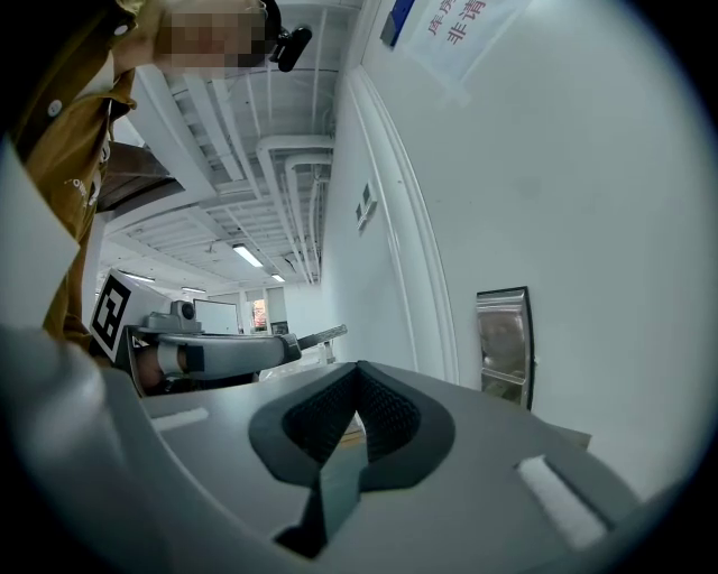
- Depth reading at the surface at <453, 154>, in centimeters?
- About 19.2 centimeters
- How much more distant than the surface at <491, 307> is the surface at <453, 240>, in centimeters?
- About 5.8 centimeters
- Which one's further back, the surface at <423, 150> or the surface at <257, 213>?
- The surface at <257, 213>
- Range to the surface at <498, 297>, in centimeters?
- About 16.7 centimeters
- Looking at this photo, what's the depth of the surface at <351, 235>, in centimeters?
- About 79.9 centimeters
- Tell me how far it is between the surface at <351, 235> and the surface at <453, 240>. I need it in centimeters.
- About 61.6 centimeters
